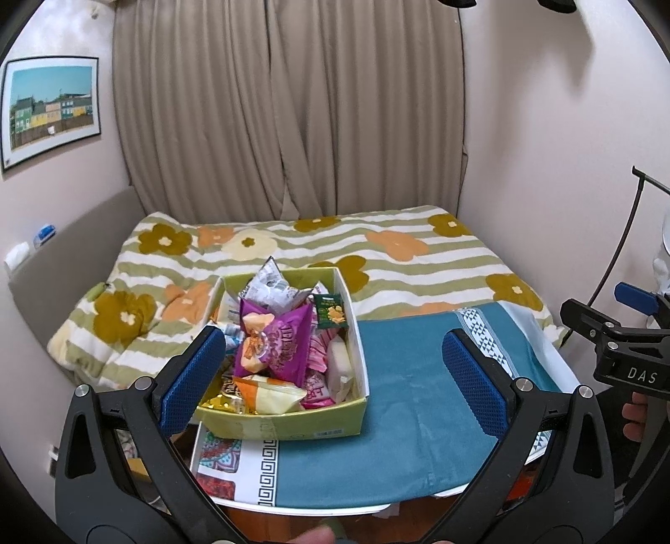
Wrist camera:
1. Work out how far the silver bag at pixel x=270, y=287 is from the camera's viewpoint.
around 0.47 m
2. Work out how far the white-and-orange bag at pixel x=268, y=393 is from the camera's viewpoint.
around 0.32 m
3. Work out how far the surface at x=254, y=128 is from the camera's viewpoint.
around 1.23 m
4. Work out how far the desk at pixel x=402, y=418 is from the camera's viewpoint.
around 0.38 m
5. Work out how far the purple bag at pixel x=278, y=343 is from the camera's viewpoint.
around 0.35 m
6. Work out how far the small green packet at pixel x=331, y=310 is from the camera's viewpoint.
around 0.48 m
